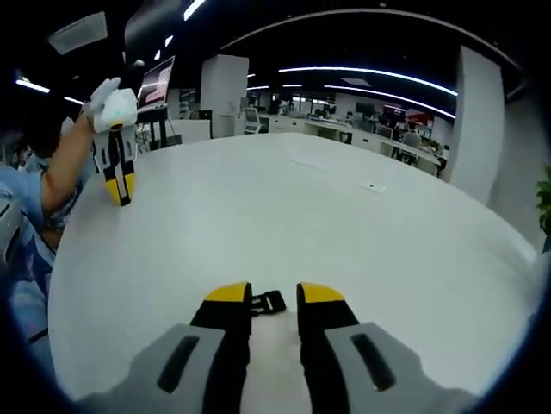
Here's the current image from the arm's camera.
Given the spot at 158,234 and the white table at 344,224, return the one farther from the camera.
white table at 344,224
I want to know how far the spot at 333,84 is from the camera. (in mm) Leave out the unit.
4113
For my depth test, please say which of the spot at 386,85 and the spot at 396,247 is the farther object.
spot at 386,85
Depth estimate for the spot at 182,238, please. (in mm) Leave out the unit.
189
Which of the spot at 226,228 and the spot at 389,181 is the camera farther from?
spot at 389,181
